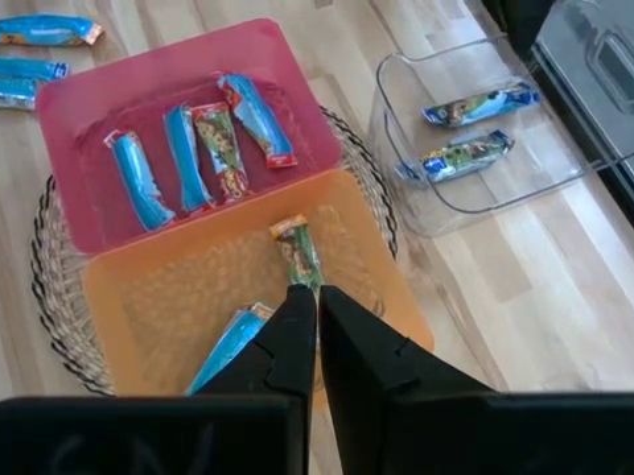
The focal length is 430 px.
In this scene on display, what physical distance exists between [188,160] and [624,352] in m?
0.477

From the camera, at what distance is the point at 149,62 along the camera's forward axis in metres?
0.430

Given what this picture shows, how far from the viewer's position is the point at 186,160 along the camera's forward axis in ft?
1.406

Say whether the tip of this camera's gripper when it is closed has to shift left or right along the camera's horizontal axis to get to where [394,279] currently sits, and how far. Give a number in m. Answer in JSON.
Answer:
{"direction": "right", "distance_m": 0.064}

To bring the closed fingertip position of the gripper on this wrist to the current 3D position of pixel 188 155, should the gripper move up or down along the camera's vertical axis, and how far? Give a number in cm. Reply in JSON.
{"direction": "up", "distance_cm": 10.2}

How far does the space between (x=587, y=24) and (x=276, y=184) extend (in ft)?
1.183

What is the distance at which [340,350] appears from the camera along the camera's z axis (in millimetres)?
85

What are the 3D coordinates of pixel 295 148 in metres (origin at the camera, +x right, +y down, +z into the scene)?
(-0.025, -0.097, 0.469)

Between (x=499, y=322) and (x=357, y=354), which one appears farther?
(x=499, y=322)

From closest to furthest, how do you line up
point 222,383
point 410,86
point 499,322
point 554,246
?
point 222,383 < point 499,322 < point 554,246 < point 410,86

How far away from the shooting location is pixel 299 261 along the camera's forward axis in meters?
0.410

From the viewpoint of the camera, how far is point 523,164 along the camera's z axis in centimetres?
50.4

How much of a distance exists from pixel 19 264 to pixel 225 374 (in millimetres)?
450

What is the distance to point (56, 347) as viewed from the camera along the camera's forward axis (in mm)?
388

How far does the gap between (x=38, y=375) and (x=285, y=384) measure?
42.5 centimetres

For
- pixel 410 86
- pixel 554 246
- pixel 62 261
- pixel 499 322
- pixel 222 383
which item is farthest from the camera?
pixel 410 86

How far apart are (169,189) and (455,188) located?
1.009 feet

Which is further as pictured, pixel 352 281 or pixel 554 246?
pixel 554 246

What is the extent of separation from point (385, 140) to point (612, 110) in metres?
0.239

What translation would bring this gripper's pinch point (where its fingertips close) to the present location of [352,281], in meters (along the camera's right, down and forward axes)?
(0.032, 0.026, 0.327)

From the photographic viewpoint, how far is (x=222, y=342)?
1.243ft

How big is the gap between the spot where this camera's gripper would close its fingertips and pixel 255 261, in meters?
0.329

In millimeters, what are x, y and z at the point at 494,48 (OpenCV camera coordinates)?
(221, -237, 550)

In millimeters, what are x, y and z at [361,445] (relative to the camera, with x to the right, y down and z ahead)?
(7, 36, 75)

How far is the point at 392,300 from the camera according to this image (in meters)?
0.398

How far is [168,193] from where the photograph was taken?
43.2cm

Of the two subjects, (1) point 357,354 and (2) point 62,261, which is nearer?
(1) point 357,354
